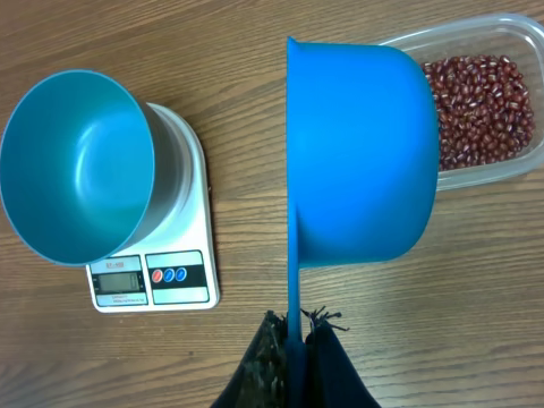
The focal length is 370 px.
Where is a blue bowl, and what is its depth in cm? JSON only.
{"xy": [84, 136], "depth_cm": 37.7}
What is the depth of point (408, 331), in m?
0.340
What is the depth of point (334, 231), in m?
0.098
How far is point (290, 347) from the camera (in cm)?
7.5
